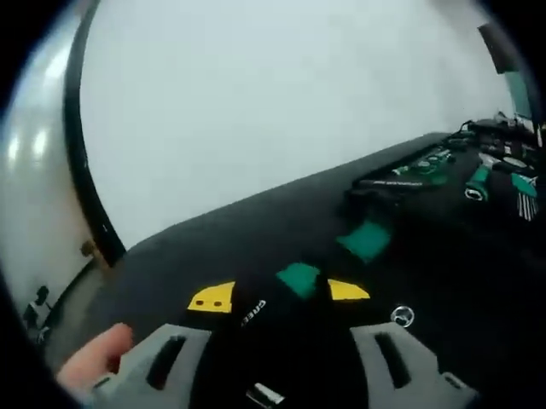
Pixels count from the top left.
Prompt: How far is the spot at pixel <182, 141> from me, looking through this camera?
Response: Close to 13.2 inches.

Prompt: How far is the spot at pixel <274, 77> from me, looking through this camera?
Response: Close to 13.7 inches.

Prompt: How far is the spot at pixel <348, 141> from me, looking through this camera?
Response: Close to 17.7 inches.

Prompt: How far is the spot at pixel <158, 156> from me, looking through this camera?
Response: Close to 12.8 inches.

Prompt: How far is the spot at pixel <293, 131> from me, looking through this camera?
Response: Close to 15.8 inches.

Prompt: How far is the spot at pixel <183, 201> from me, looking through this camera?
Response: Close to 14.6 inches.

Prompt: What's the distance from my viewpoint to the spot at pixel <200, 127>?
Response: The spot at pixel <200, 127> sits about 13.3 inches away.

Prompt: Please estimate how far the spot at pixel <182, 141> lies from the spot at pixel <200, 127>.
Response: I get 1.9 inches.

